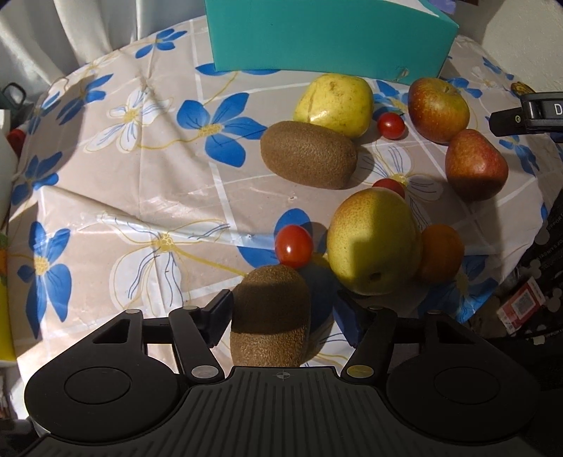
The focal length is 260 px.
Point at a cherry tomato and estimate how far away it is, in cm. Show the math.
Location: (294, 246)
Endpoints: (274, 246), (313, 246)
Size in the image = 313 - 274 = 39 px
Actual size ≈ 2.4 cm
Depth = focal length · actual size / size in the image = 260 · 2.4 / 39 = 16.0 cm
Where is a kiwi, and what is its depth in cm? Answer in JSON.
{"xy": [271, 316], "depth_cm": 12.8}
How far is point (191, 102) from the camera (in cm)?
24.3
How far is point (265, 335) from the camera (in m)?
0.125
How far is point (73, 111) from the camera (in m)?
0.251
